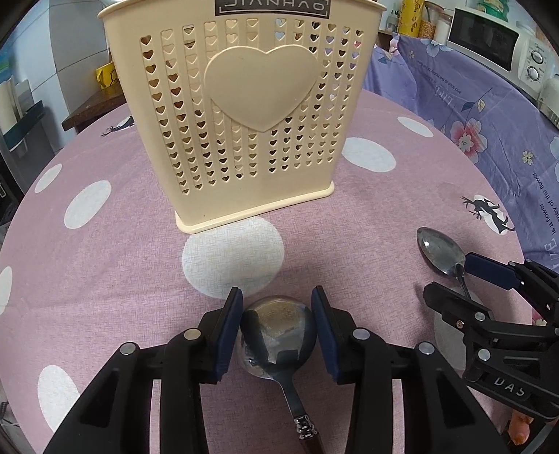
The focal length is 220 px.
Q1. Kindly provide the distance between the surface at (x=231, y=344) and the surface at (x=443, y=153). Use mm.
A1. 364 millimetres

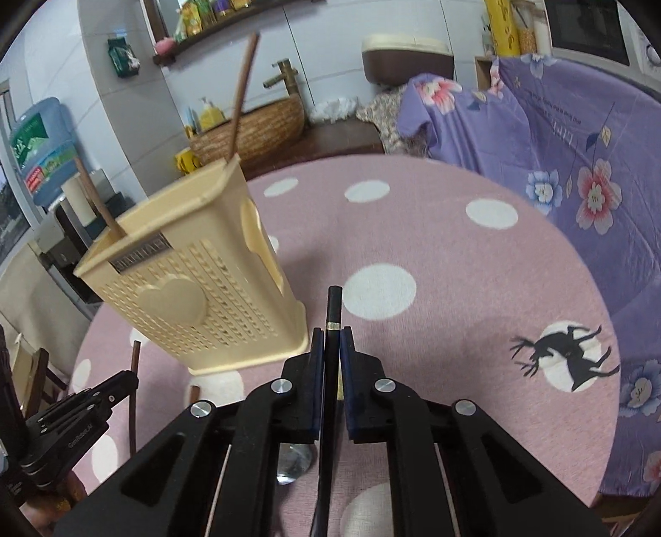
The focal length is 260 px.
Q2. Kindly provide the distance between the surface at (x=512, y=145) and the surface at (x=456, y=311). Use mm.
A2. 576 millimetres

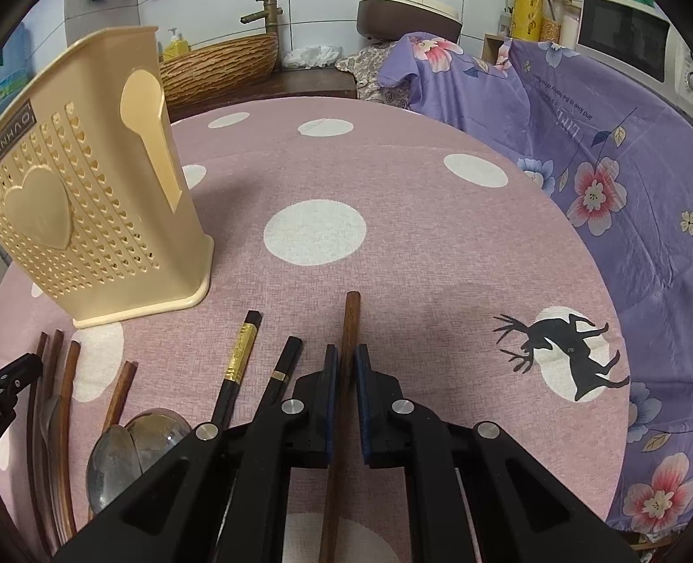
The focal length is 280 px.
Q3. Kindly provide the distance between the surface at (x=538, y=260) and the surface at (x=238, y=333). Use mm.
A3. 206 millimetres

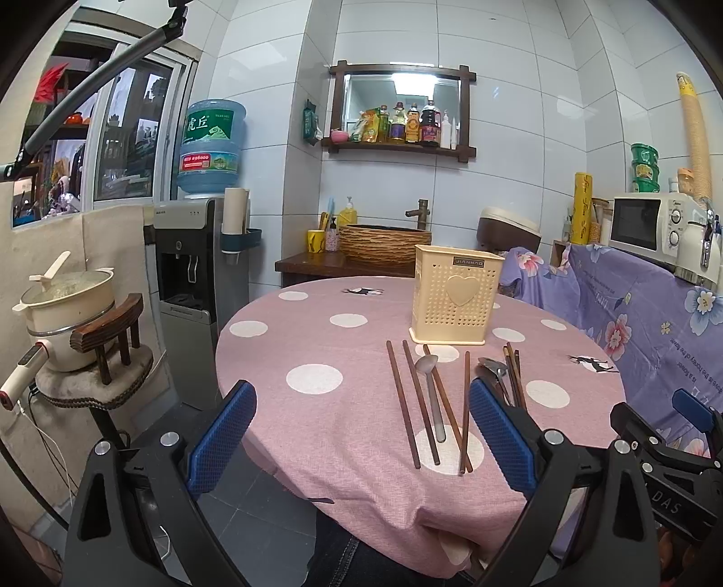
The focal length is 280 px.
Q4. Kindly provide the distance between the surface at (x=456, y=417) and the surface at (x=384, y=418). Use mm.
A4. 80 millimetres

